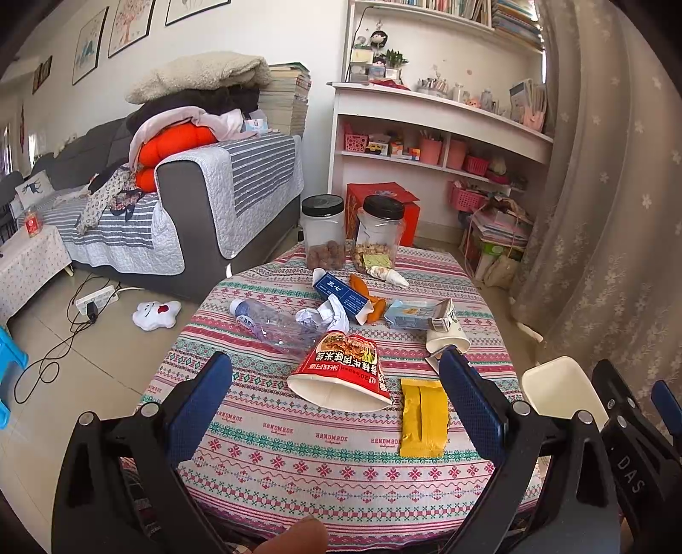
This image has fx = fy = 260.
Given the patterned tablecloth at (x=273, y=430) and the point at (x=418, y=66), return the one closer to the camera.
the patterned tablecloth at (x=273, y=430)
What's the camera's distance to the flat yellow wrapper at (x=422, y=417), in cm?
approximately 30.4cm
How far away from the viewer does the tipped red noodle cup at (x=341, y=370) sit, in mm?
approximately 295mm
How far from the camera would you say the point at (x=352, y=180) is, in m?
approximately 1.323m
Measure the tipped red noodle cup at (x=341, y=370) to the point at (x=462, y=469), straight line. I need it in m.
approximately 0.219m
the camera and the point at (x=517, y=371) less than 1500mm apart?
yes
